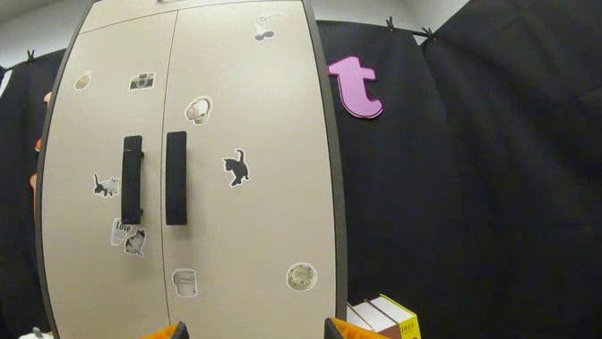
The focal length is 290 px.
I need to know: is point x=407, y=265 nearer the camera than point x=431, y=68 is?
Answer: Yes.
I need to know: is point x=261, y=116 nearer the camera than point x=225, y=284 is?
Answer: No.
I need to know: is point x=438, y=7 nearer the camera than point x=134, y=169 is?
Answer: No.
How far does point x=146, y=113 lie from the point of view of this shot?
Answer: 41.1 centimetres.
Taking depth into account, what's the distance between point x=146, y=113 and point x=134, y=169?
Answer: 11.9 centimetres.
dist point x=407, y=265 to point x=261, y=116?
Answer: 73.8 centimetres.
